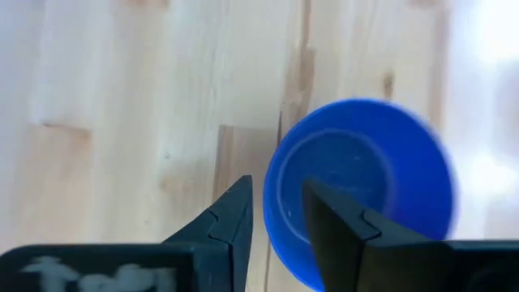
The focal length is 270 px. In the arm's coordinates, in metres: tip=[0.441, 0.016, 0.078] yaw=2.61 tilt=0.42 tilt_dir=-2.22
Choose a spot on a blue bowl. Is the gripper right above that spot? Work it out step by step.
Blue bowl: pixel (361, 145)
Spot straight below the gripper: (268, 178)
Error right in the picture ~ 0.071 m
Error up in the picture ~ 0.023 m
Picture right, in the arm's axes = (cos(yaw), sin(yaw)) = (cos(2.61), sin(2.61)) = (-0.862, 0.507)
Picture up, in the arm's axes = (-sin(yaw), cos(yaw)) = (-0.507, -0.862)
Move = error right * picture right + error up * picture up = 0.071 * (-0.862, 0.507) + 0.023 * (-0.507, -0.862) = (-0.073, 0.016) m
New position = tip + move = (0.441, 0.016) + (-0.073, 0.016) = (0.368, 0.032) m
Length of the move = sqrt((-0.073)**2 + 0.016**2) = 0.075 m
Lined up (within 0.02 m)? 0.075 >= 0.02, so no
